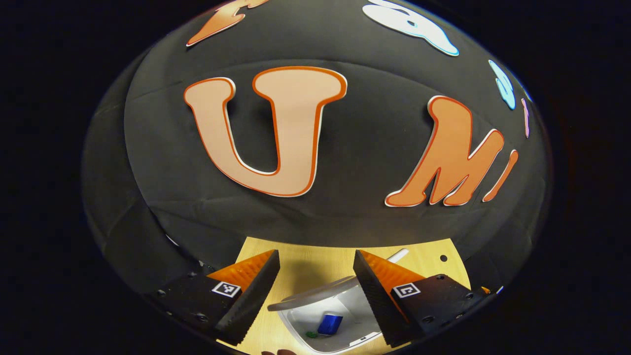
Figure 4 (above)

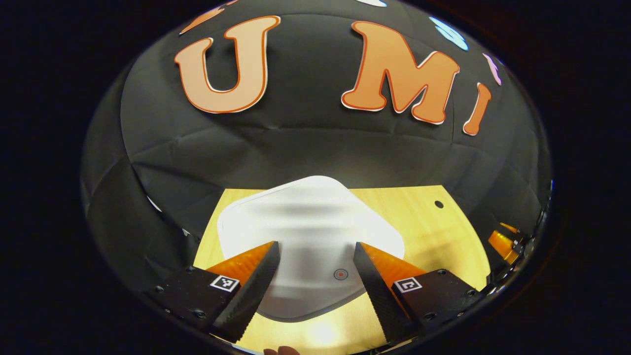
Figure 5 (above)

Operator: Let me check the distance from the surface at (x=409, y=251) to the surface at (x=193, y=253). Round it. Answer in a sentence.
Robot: In the real scene, the surface at (x=409, y=251) and the surface at (x=193, y=253) are separated by 1.05 m, point to point.
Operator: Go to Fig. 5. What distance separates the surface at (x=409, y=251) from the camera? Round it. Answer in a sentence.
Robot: The surface at (x=409, y=251) is at a depth of 0.44 m.
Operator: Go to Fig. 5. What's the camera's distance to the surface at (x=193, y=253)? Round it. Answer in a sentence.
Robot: From the lens, the surface at (x=193, y=253) is about 0.62 m away.
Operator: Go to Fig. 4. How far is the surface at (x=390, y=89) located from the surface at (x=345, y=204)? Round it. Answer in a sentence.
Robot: The distance separating the surface at (x=390, y=89) and the surface at (x=345, y=204) is roughly 0.31 m.
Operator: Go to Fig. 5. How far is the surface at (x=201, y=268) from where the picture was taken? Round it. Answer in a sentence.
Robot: Relative to the camera, the surface at (x=201, y=268) sits at a depth of 0.34 m.
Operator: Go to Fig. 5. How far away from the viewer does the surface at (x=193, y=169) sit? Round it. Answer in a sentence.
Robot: The camera sees the surface at (x=193, y=169) at a depth of 0.47 m.
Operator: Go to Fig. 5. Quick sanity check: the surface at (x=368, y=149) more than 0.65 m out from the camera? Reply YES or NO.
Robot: NO
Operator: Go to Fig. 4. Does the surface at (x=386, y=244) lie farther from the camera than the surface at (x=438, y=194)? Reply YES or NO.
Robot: YES
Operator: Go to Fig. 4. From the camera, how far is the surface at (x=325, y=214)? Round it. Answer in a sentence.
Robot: The surface at (x=325, y=214) is at a depth of 0.42 m.
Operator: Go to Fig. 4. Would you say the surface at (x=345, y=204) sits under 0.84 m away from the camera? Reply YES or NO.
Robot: YES
